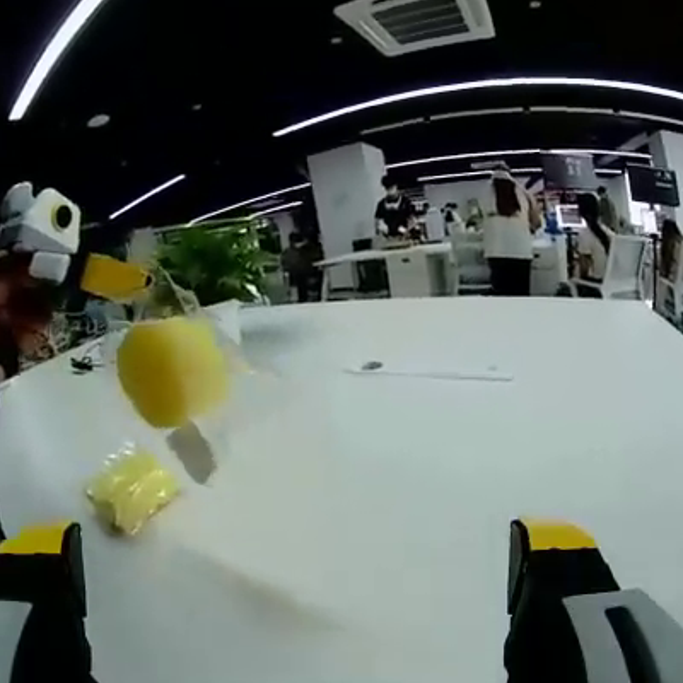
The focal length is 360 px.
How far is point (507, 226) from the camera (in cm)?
207.6
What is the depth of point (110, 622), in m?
0.214
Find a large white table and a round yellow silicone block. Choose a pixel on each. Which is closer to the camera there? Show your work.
Large white table: pixel (499, 478), depth ~ 29.7 cm
Round yellow silicone block: pixel (173, 369), depth ~ 21.2 cm
Comparison: 21.2 < 29.7
Closer to the camera: round yellow silicone block
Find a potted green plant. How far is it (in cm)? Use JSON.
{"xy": [210, 262], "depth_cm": 80.1}
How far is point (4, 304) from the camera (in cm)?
23.5
